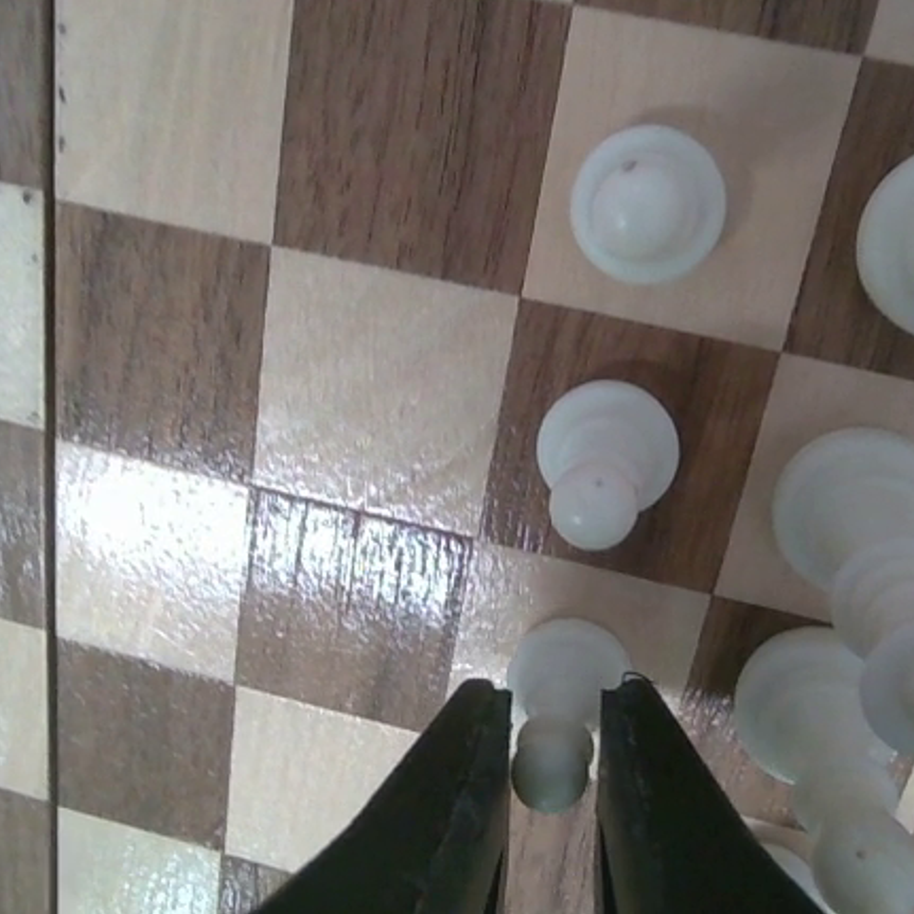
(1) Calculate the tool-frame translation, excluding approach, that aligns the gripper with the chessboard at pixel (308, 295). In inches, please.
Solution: Left: 1.2 inches / up: 1.7 inches.
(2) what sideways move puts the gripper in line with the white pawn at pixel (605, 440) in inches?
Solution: Right: 0.2 inches.
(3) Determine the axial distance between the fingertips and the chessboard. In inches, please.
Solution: About 0.9 inches.
